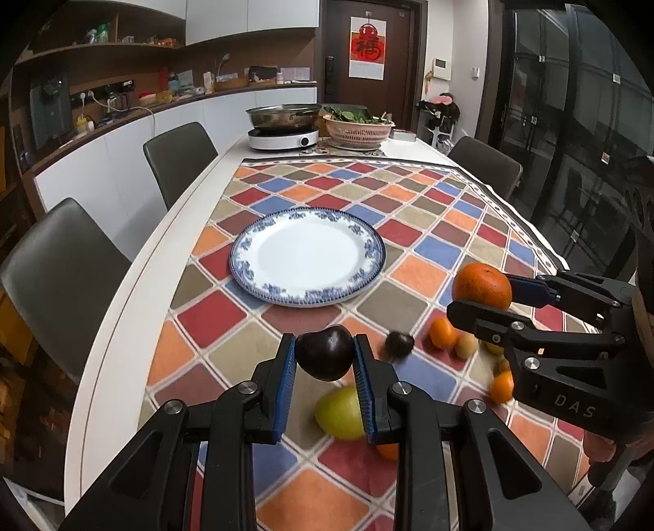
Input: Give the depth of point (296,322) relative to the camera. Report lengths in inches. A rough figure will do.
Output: 11 in
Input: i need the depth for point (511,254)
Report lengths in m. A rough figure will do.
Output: 0.38 m
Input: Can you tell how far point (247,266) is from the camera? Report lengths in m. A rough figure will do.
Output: 0.32 m
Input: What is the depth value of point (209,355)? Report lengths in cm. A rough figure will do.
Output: 23 cm
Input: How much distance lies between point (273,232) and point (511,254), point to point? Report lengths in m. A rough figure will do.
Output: 0.43 m
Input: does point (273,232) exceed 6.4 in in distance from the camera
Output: yes
